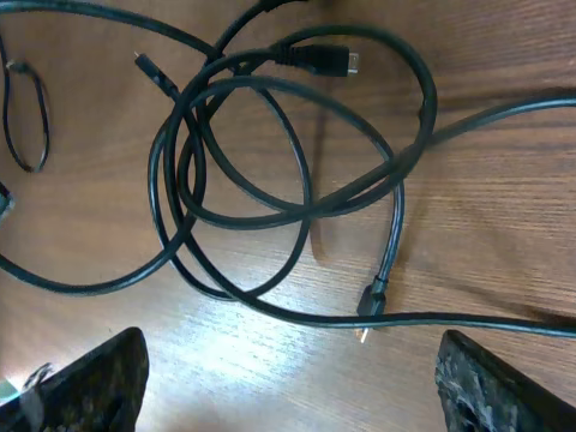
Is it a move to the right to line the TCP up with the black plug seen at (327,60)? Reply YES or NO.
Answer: YES.
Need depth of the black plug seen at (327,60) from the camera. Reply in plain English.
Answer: The black plug seen at (327,60) sits 8.3 inches from the camera.
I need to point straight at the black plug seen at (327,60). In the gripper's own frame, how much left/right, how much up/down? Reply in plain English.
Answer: Aligning the claw with the black plug seen at (327,60) in the end effector's frame takes 0.7 inches right and 2.3 inches up.
